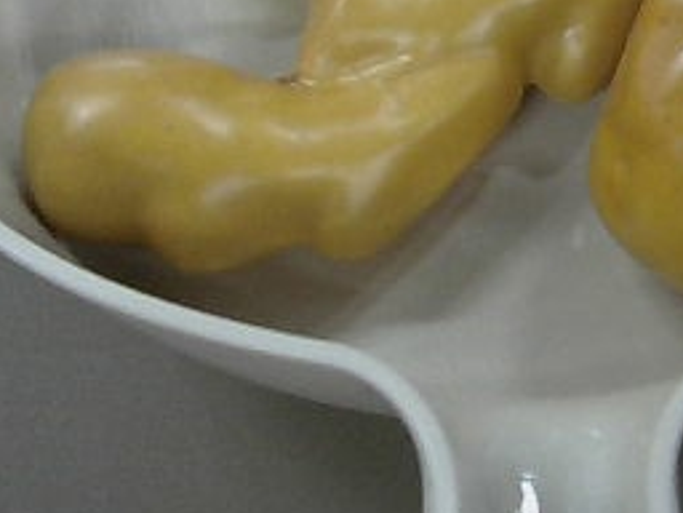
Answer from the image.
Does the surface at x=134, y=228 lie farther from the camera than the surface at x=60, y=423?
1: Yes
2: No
2
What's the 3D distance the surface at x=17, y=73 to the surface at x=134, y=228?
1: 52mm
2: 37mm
1
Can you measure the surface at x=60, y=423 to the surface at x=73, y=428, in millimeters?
3mm
